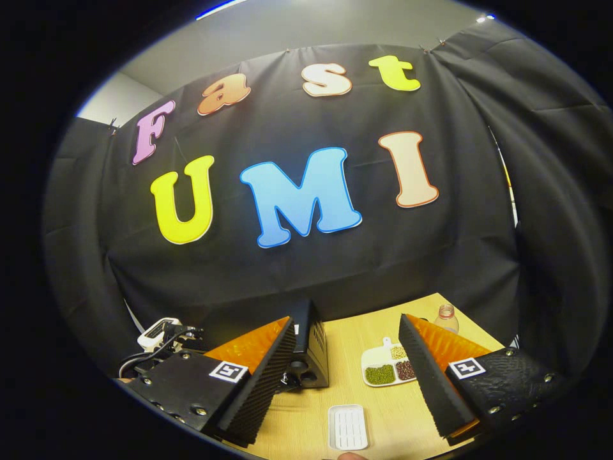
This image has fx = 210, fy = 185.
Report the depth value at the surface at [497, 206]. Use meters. 0.495 m
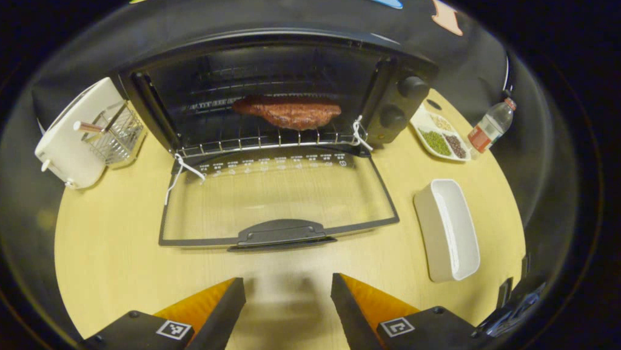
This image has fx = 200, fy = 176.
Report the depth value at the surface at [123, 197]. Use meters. 0.205 m
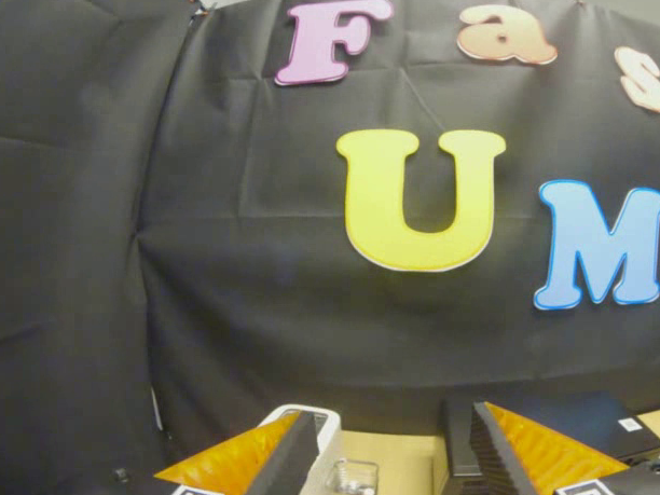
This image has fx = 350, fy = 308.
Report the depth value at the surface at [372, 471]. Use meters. 0.478 m
